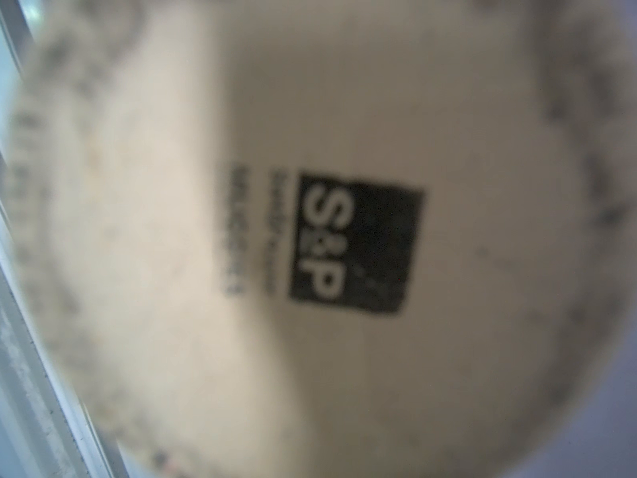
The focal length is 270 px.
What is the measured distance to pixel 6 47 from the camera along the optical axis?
106mm

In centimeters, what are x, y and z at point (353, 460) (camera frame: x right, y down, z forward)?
(0.5, 3.0, 3.8)

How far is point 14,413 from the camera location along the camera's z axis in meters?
0.131

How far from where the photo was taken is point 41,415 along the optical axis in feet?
0.431

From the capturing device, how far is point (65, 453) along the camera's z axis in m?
0.135

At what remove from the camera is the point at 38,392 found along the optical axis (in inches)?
5.10

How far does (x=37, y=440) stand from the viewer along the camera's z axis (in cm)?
13.3

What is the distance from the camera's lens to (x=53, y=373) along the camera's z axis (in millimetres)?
127

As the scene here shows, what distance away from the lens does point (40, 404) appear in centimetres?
13.0

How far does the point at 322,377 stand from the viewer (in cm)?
3.8
